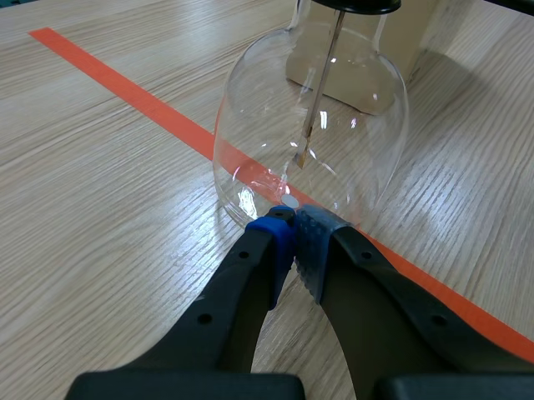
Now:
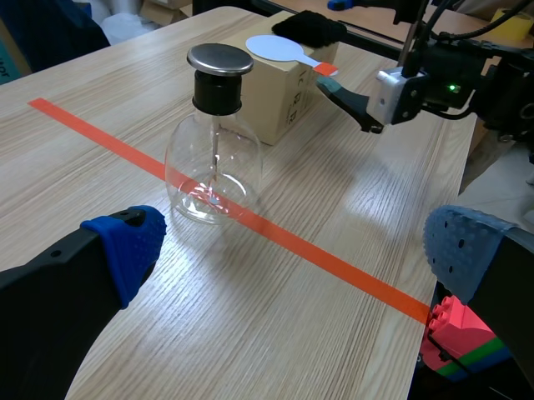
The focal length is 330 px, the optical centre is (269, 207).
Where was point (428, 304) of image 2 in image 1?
out of view
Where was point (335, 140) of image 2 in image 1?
[474, 119]
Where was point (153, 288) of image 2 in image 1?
hidden
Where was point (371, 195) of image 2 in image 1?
out of view
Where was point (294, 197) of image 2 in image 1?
[422, 207]
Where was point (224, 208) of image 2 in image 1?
hidden
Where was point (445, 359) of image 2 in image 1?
out of view
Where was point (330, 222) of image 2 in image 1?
[493, 260]
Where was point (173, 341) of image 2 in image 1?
out of view
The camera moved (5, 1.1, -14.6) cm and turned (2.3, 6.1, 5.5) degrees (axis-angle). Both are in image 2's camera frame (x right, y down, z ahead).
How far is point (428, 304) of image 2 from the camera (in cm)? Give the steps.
In image 1: out of view, so can't triangulate
Depth ≈ 30.1 cm
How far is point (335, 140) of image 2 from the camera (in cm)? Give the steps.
In image 1: (474, 119)
Lens distortion: small
Without the rotation = (474, 119) rotated by (-2.3, -6.1, -5.5) degrees = (418, 121)
Disparity in x = 418 - 335 = 83 px
Pixels from centre = 418 - 269 = 149 px
Depth = (focal length × move right - pixels from centre × move ahead) / disparity = (330 × 5 - 149 × (-14.6)) / 83 = (1650 - (-2175.4)) / 83 = 3825.4 / 83 = 46.1 cm
